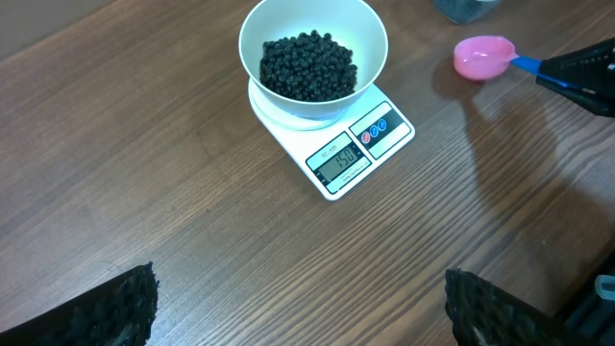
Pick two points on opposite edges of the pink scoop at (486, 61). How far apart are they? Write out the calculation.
True size ~ 6.2 cm
Edges: (486, 36), (486, 79)
Apparent size = 79 - 36 = 43 px
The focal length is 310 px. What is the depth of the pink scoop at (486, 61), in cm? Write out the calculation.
Depth = focal length * true size / apparent size = 310 * 6.2 / 43 = 44.7 cm
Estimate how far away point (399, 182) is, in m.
0.404
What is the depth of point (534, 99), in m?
0.446
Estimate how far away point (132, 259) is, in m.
0.369
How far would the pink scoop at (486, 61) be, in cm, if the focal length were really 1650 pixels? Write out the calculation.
Depth = focal length * true size / apparent size = 1650 * 6.2 / 43 = 237.9 cm
